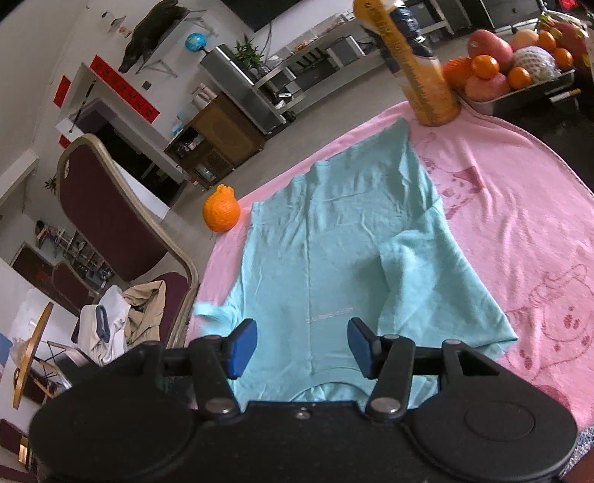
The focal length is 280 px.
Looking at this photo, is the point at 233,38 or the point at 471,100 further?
the point at 233,38

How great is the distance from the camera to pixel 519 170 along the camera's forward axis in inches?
10.34

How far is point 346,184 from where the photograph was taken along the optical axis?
48.3cm

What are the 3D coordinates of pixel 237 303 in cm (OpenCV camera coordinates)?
(-10.1, 10.3, 46.2)

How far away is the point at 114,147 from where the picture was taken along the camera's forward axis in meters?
3.262

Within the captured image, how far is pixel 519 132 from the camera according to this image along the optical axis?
283 mm

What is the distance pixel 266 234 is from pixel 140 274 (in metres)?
0.484

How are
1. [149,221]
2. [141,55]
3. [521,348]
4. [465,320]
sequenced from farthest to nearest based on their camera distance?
1. [141,55]
2. [149,221]
3. [465,320]
4. [521,348]

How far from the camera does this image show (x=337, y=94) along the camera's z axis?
84.14 inches

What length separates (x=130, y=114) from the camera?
2820 millimetres

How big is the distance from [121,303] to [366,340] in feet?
2.035

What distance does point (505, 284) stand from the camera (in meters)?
0.212

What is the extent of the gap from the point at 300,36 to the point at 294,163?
45.30 inches

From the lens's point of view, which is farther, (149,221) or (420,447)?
(149,221)

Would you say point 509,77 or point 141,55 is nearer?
point 509,77

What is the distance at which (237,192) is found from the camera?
2.135 meters

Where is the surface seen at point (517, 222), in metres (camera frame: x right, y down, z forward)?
(0.237, -0.025, 0.235)

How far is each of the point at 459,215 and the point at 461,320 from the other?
5.32 inches

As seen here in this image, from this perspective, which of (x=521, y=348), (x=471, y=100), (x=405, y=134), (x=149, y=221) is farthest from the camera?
(x=149, y=221)

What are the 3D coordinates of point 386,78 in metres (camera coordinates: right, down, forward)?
(0.639, -1.205, 1.741)

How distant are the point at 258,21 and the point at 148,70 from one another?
1.172m

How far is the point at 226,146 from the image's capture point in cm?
236.9

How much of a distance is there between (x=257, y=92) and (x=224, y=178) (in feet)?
2.935
